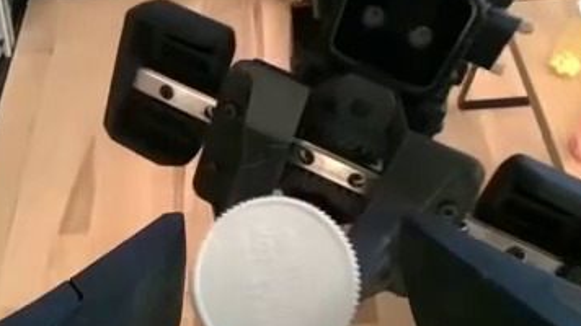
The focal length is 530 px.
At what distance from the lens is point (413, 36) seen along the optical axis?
0.185 metres

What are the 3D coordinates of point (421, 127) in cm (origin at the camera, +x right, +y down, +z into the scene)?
(4.7, -1.3, 19.4)

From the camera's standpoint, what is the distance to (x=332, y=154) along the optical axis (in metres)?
0.191

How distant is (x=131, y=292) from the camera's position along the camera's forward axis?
0.070 m

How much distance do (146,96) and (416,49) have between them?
104mm

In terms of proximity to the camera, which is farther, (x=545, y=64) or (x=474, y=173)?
(x=545, y=64)

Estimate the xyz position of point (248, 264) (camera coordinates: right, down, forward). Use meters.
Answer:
(-0.008, 0.018, 0.094)

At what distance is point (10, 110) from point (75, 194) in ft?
0.489

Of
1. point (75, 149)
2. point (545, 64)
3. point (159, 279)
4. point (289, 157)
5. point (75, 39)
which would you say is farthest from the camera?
point (75, 39)

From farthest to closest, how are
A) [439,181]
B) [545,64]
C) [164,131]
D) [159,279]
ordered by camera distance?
[545,64]
[164,131]
[439,181]
[159,279]

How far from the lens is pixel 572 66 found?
0.406 m

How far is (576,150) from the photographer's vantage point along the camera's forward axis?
37.2 cm

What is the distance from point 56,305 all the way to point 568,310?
0.064 m

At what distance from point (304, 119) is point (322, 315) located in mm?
109

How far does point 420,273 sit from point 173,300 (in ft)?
0.146

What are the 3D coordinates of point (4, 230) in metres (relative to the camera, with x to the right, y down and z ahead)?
(-0.288, 0.068, 0.512)

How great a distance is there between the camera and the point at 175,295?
3.68 inches

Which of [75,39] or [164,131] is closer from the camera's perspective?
[164,131]

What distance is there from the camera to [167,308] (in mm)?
89

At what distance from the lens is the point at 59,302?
0.067 metres

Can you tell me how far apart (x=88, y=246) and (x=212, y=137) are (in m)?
0.365

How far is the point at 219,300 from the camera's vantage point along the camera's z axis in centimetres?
9.4
